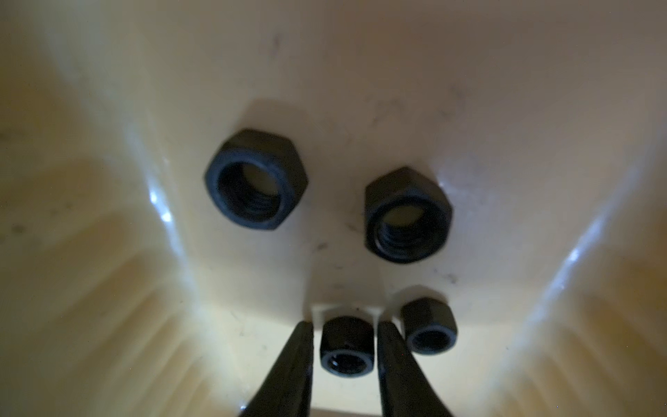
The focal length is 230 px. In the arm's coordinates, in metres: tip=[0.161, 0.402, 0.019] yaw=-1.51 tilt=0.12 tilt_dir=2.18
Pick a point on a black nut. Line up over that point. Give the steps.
Black nut: at (346, 350)
Going straight down, the gripper lands at: (337, 338)
Error right in the picture ≈ 0.005 m
Error up in the picture ≈ 0.010 m (measured in the arm's xy plane; from this camera angle, the point appears below the landing spot)
Picture right, in the arm's axes = (cos(yaw), sin(yaw)) = (cos(-1.51), sin(-1.51)) = (0.061, -0.998)
Picture up, in the arm's axes = (-sin(yaw), cos(yaw)) = (0.998, 0.061)
Move = error right × picture right + error up × picture up = 0.005 × (0.061, -0.998) + 0.010 × (0.998, 0.061) = (0.010, -0.004) m
Goal = tip + move = (0.161, 0.402) + (0.010, -0.004) = (0.171, 0.398) m
Distance to move = √(0.010² + (-0.004)²) = 0.011 m
Lined up before the move (within 0.02 m)? 0.011 < 0.02, so yes
